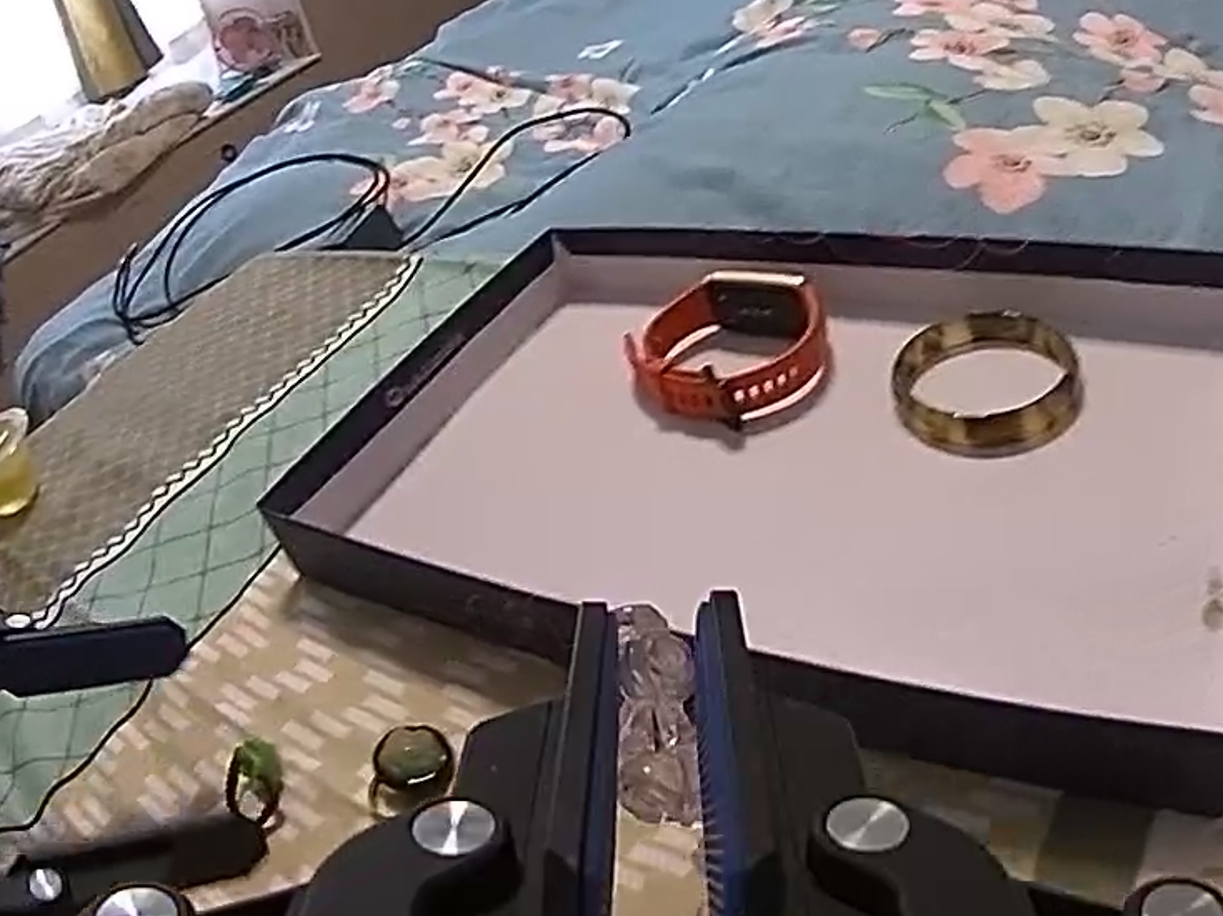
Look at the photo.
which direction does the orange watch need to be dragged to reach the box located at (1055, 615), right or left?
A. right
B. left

A.

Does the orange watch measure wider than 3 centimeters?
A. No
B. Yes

B.

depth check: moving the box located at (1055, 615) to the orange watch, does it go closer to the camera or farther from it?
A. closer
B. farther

B.

